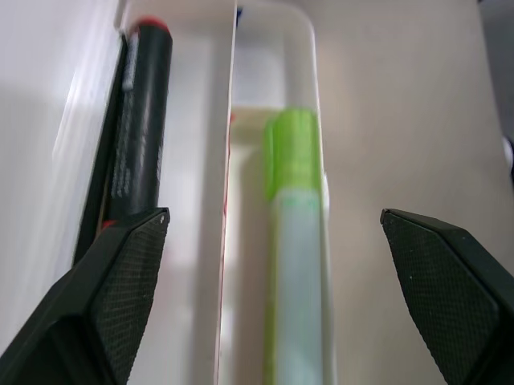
Can you see whether the green highlighter or the green cap is farther from the camera?
the green cap
The green cap — how wide is it in reality (cm)?
roughly 2.5 cm
